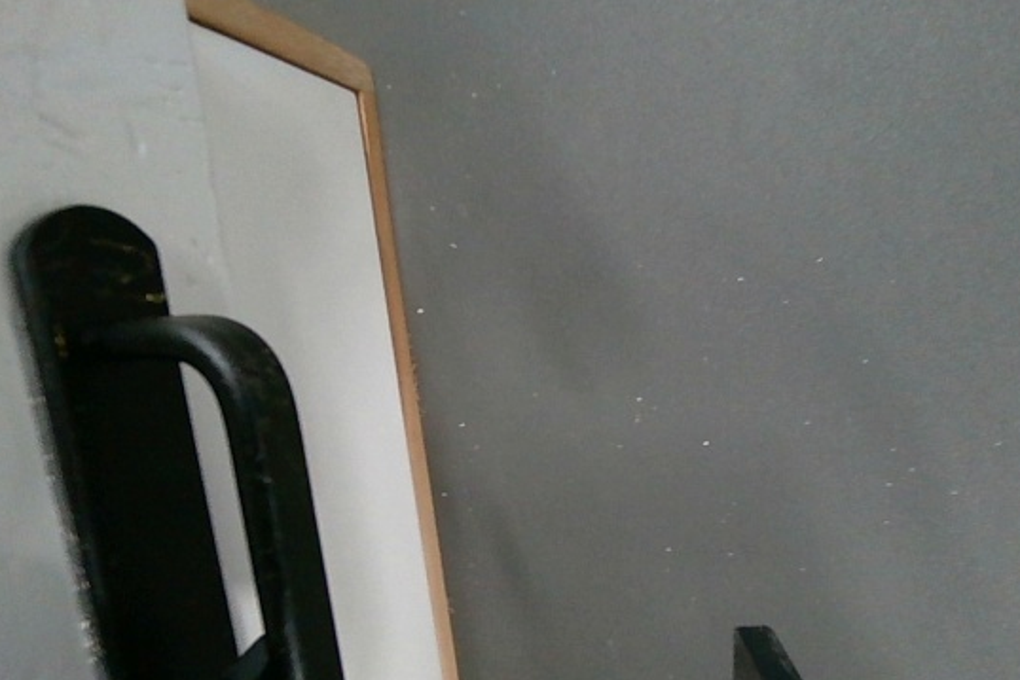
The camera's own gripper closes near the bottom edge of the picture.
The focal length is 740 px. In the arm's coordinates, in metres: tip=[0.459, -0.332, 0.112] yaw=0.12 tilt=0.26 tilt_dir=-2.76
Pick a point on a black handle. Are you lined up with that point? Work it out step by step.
Black handle: at (258, 466)
Where the gripper would land: (623, 511)
Error right in the image ≈ -0.029 m
Error up in the image ≈ 0.058 m
Image right, in the arm's axes = (cos(yaw), sin(yaw)) = (cos(0.12), sin(0.12)) = (0.993, 0.120)
Image up, in the arm's axes = (-sin(yaw), cos(yaw)) = (-0.120, 0.993)
Move = error right * image right + error up * image up = -0.029 * (0.993, 0.120) + 0.058 * (-0.120, 0.993) = (-0.036, 0.054) m
Target = tip + move = (0.459, -0.332) + (-0.036, 0.054) = (0.423, -0.278) m
Length of the move = sqrt((-0.036)^2 + 0.054^2) = 0.065 m
Lined up (within 0.02 m)? 0.065 >= 0.02, so no
